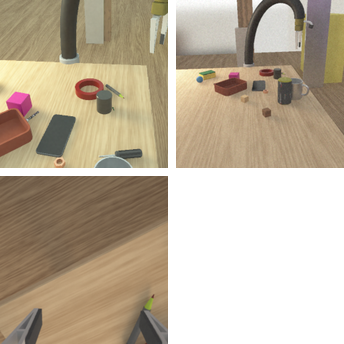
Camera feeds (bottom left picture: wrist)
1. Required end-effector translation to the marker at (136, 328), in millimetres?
Right: 77 mm, down: 107 mm, forward: 161 mm.
